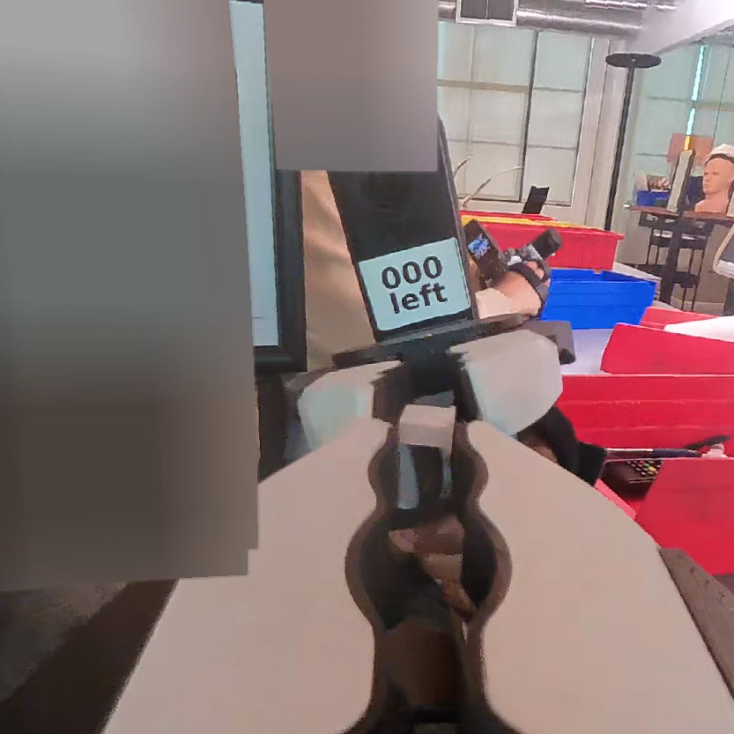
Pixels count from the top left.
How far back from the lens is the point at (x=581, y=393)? Looks like 65.5 cm.
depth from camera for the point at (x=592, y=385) Its depth is about 65.6 cm.
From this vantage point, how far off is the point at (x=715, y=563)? The point at (x=715, y=563) sits about 49.1 cm away.
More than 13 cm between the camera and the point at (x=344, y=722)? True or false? false
